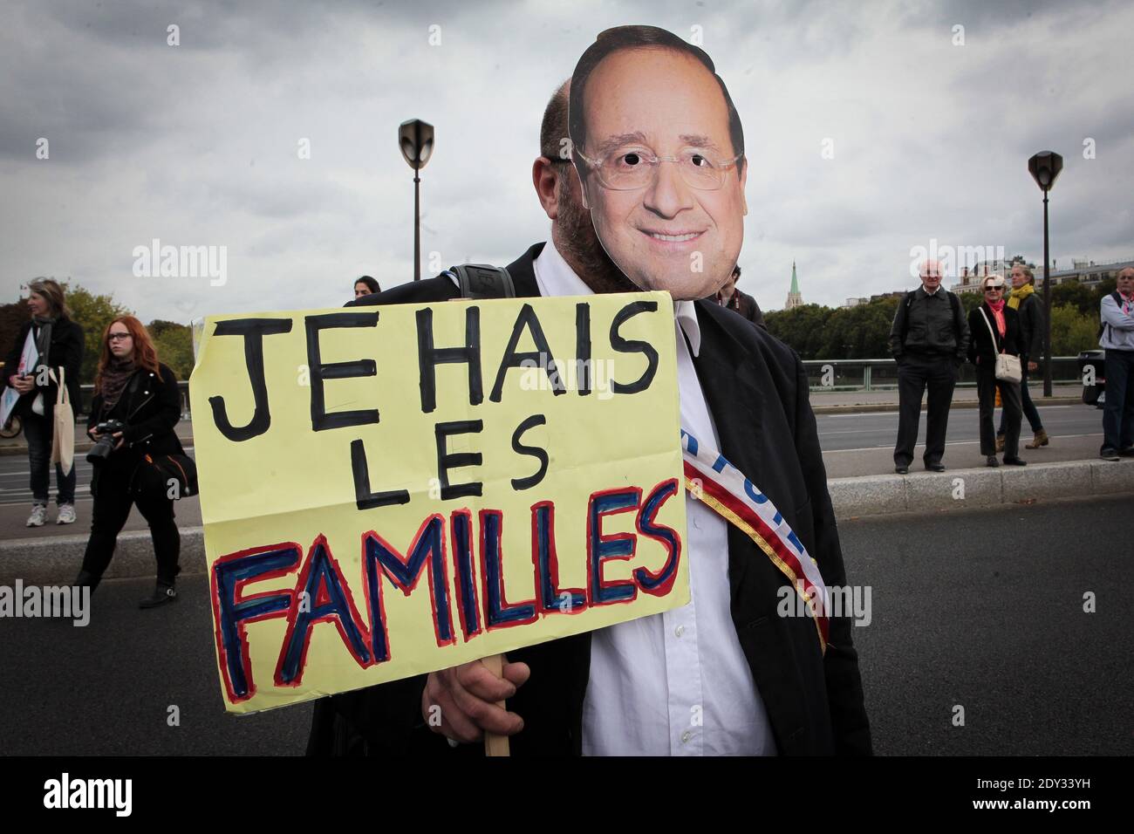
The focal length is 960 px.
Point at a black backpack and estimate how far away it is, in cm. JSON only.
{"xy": [482, 280], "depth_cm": 138.3}
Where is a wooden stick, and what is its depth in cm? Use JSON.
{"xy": [492, 738], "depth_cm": 121.4}
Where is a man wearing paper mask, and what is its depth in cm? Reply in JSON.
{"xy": [724, 406], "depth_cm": 145.9}
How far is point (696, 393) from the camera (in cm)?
149.2
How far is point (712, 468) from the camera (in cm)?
138.2
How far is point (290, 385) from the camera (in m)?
1.190
